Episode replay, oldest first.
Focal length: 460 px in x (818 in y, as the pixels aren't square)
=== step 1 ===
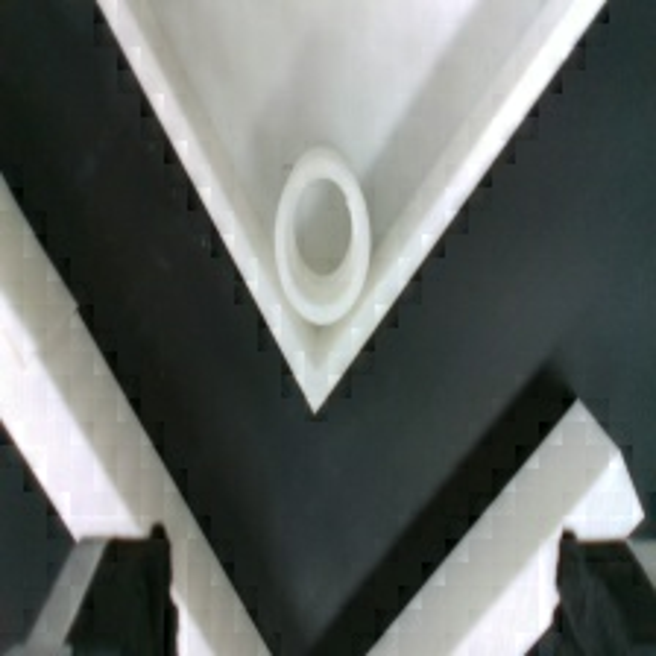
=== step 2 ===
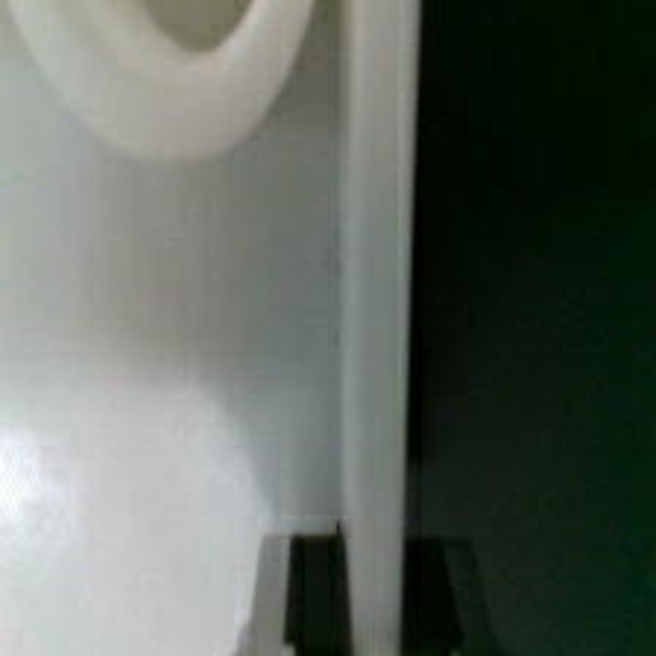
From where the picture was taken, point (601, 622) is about 5in away.
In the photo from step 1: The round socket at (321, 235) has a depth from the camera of 7in.
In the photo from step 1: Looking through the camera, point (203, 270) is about 7in away.
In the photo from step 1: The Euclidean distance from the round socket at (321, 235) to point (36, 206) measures 4in.
